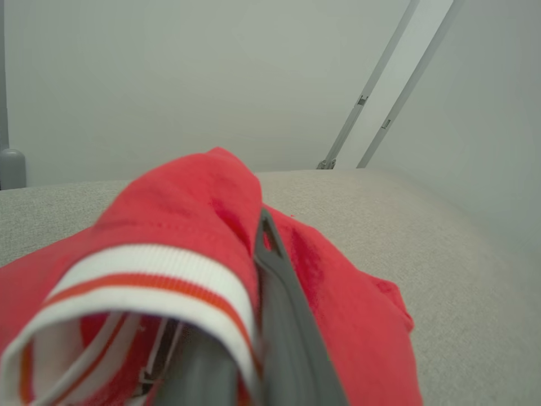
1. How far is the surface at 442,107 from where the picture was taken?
0.935 m
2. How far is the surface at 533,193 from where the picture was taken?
0.776 m
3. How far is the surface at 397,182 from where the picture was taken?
0.664 m
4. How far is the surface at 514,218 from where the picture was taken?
0.807 m
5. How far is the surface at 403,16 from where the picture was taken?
0.938 m
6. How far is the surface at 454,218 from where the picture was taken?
0.580 m
